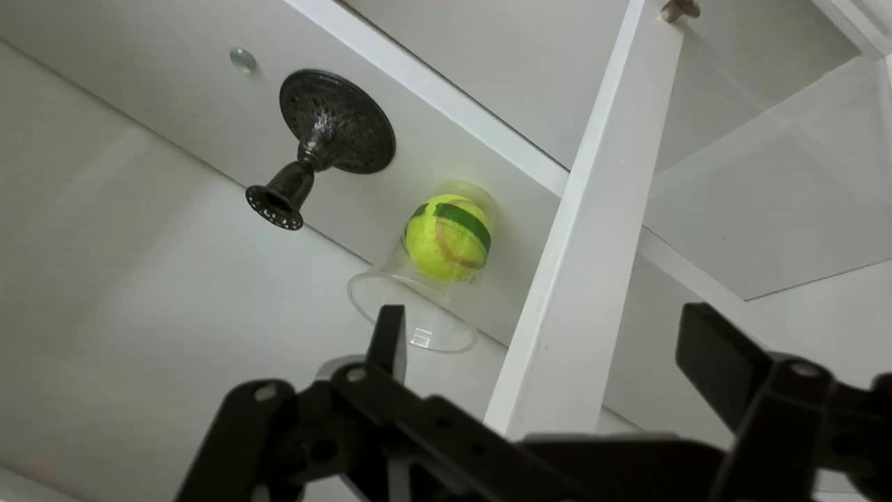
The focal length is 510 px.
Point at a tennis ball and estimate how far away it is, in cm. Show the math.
Location: (448, 238)
Edge pixels: (436, 280), (459, 195)
Size in the image = sqrt((459 - 436)**2 + (280 - 195)**2) = 88 px
Physical size ~ 6.2 cm
Depth = focal length * physical size / size in the image = 510 * 6.2 / 88 = 35.9 cm
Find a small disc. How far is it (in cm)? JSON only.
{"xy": [242, 60], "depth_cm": 35.4}
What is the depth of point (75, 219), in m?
0.44
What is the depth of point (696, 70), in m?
0.55
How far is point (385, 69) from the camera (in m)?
0.32
